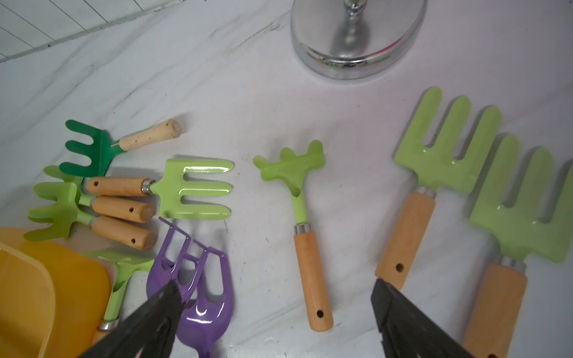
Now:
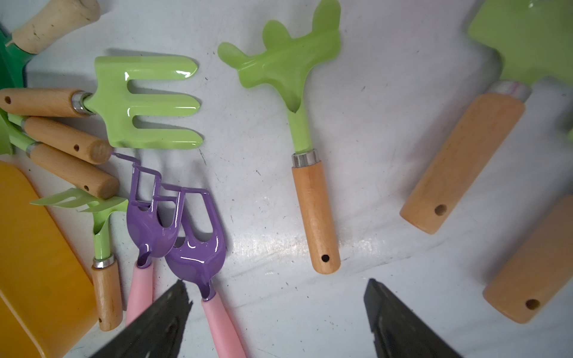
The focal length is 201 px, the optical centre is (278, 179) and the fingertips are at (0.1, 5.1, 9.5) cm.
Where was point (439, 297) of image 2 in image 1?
out of view
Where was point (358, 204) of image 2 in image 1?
[344, 269]
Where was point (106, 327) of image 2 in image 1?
out of view
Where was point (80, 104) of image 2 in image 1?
[147, 187]
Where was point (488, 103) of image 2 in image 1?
[414, 198]
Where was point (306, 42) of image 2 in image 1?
[304, 158]
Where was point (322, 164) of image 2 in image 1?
[315, 234]
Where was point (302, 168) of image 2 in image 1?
[301, 235]
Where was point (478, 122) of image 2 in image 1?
[410, 208]
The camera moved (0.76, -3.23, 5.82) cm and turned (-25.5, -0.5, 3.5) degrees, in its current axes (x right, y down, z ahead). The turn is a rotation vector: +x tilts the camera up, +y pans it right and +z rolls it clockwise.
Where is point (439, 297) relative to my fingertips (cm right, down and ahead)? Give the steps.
Same point in image 1: out of view, so can't triangulate
Depth: about 15.9 cm
Right of the camera: about 12.7 cm
Down from the camera: about 8.8 cm
Offset = (right, down, depth) - fingertips = (12.7, 8.8, 15.9) - (0.1, 5.1, 9.5) = (12.6, 3.7, 6.4) cm
If I closed now, would that point be between the fingertips? no
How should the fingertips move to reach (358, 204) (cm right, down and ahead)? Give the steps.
Same point in image 1: (344, 269)
Lens distortion: small, but non-square pixels can throw off triangulation
Depth: about 15.5 cm
Right of the camera = (x - centre x) * depth / focal length = (358 - 278) * 15.5 / 201 = 6.2 cm
Down from the camera = (y - centre y) * depth / focal length = (204 - 179) * 15.5 / 201 = 1.9 cm
Offset = (right, down, depth) - fingertips = (6.2, 1.9, 15.5) - (0.1, 5.1, 9.5) = (6.1, -3.2, 6.0) cm
If I closed now, would that point be between the fingertips? no
